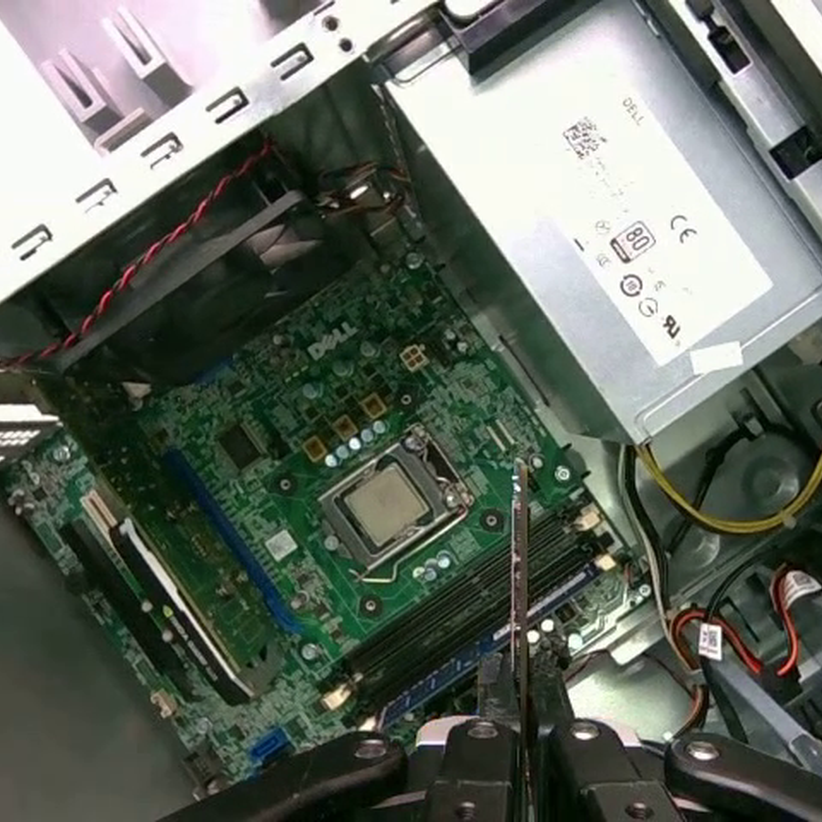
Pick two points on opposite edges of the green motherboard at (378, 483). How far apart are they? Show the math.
True span ≈ 24.6 cm
Edge pixels: (88, 600), (538, 420)
Apparent span = √((538 - 88)² + (600 - 420)²) = 485 px
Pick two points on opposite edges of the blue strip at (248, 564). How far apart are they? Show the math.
True span ≈ 11.3 cm
Edge pixels: (168, 450), (298, 635)
Apparent span = √((298 - 168)² + (635 - 450)²) = 226 px
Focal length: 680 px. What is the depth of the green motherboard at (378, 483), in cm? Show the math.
Depth = focal length × true span / apparent span = 680 × 24.6 / 485 = 34.5 cm
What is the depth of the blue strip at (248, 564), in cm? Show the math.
Depth = focal length × true span / apparent span = 680 × 11.3 / 226 = 34.0 cm
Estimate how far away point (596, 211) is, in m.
0.203
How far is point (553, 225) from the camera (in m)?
0.203
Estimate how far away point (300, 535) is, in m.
0.344
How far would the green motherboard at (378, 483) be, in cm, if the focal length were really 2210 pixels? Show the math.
Depth = focal length × true span / apparent span = 2210 × 24.6 / 485 = 112.1 cm
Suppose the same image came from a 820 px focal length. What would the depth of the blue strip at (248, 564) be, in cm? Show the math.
Depth = focal length × true span / apparent span = 820 × 11.3 / 226 = 41.0 cm
